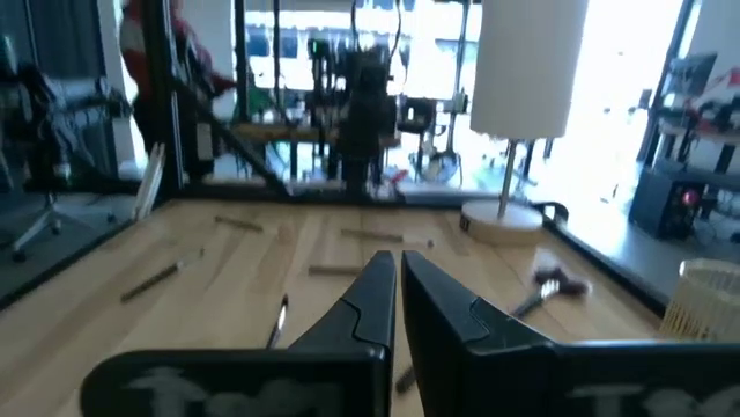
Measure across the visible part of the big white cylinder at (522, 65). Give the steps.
Physical size ~ 14.1 cm
Opposite edges: (478, 61), (575, 72)
Apparent size = sqrt((575 - 478)**2 + (72 - 61)**2) = 98 px
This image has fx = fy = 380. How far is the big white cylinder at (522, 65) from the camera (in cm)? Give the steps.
Depth = focal length * physical size / apparent size = 380 * 14.1 / 98 = 54.7 cm
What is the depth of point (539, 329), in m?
0.41
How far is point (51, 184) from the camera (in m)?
0.73
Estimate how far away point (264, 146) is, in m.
1.77
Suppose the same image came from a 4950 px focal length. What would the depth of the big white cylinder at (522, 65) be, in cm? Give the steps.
Depth = focal length * physical size / apparent size = 4950 * 14.1 / 98 = 712.2 cm
